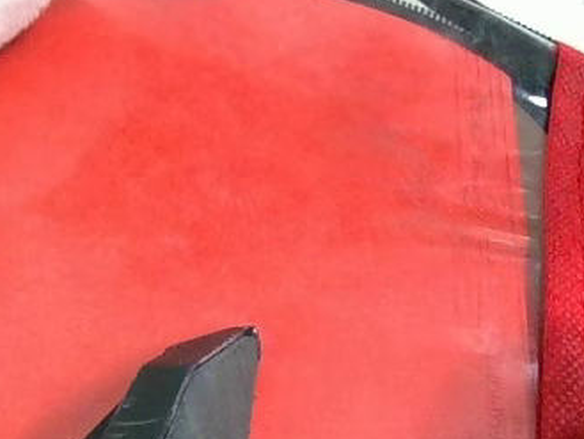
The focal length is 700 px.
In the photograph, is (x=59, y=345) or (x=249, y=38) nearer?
(x=59, y=345)

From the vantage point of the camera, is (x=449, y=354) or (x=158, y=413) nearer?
(x=158, y=413)

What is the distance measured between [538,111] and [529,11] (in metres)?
0.065

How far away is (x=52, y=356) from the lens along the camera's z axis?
121 millimetres

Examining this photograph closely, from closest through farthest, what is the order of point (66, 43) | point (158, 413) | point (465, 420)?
point (158, 413)
point (465, 420)
point (66, 43)

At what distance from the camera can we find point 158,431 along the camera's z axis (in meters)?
0.072

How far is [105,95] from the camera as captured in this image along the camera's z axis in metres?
0.154

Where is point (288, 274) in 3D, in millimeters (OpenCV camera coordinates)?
(0, 10, 134)

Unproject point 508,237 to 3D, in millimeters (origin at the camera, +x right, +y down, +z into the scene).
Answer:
(45, 4, 142)

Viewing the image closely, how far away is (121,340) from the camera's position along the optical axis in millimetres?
123

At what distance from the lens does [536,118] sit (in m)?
0.164

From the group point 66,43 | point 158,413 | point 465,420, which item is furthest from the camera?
point 66,43

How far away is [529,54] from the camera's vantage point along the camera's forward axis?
175 millimetres

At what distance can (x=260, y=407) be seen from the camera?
11.7cm

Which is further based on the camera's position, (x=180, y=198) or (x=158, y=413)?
(x=180, y=198)

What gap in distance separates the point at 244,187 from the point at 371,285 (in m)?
0.033

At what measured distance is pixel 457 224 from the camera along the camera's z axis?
14.3cm

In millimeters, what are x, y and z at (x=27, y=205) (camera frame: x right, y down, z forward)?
(-48, -2, 137)

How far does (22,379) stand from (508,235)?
94mm

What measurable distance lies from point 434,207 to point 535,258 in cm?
2.4

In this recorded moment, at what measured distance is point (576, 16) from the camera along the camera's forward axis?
0.217 m

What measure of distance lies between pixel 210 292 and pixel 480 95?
0.272 ft
